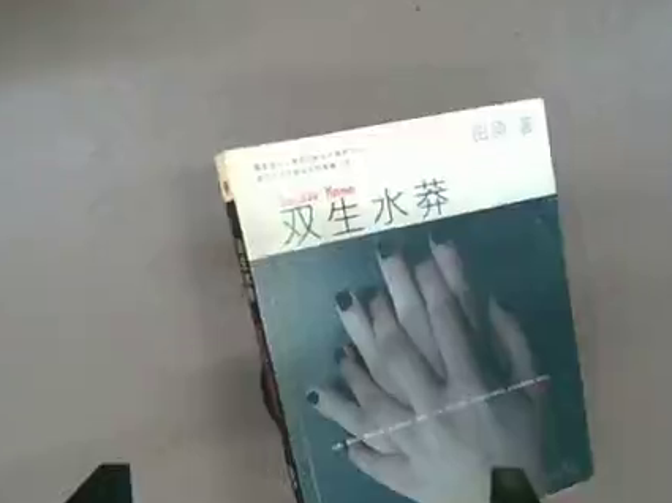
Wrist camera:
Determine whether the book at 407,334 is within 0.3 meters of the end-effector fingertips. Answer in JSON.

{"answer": true}

